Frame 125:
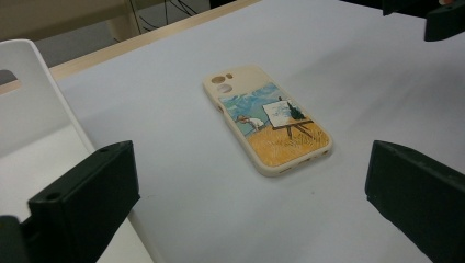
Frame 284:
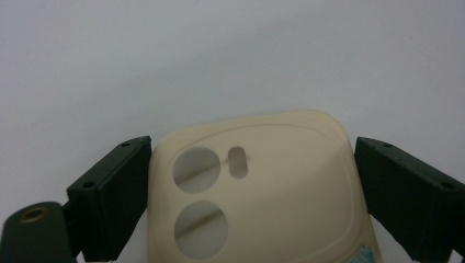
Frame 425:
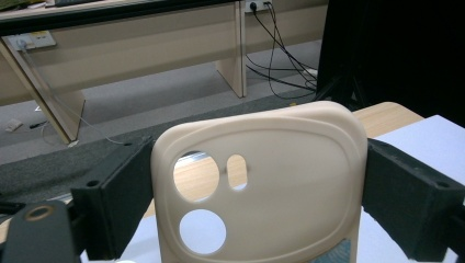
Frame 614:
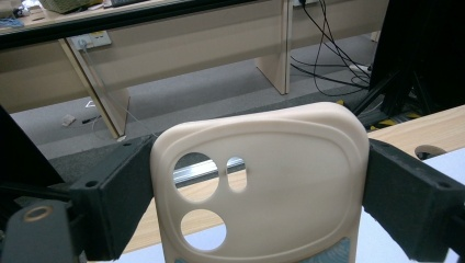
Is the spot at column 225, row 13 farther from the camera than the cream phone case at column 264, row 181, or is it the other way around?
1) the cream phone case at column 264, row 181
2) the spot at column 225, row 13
2
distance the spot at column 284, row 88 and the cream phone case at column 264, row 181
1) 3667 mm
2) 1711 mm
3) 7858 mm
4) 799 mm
2
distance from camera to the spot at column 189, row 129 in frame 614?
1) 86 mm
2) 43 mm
1
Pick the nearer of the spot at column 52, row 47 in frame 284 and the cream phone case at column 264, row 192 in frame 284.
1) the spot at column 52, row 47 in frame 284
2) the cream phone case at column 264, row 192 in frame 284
2
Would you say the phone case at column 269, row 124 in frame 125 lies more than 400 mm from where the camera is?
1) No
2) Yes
1
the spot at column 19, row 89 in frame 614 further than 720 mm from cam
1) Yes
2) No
1
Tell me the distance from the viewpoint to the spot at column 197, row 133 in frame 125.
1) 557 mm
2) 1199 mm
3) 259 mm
3
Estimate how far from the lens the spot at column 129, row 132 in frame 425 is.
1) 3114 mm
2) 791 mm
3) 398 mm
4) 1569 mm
4
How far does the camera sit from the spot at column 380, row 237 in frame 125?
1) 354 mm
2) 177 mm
2
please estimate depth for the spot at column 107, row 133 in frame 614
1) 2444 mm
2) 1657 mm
2
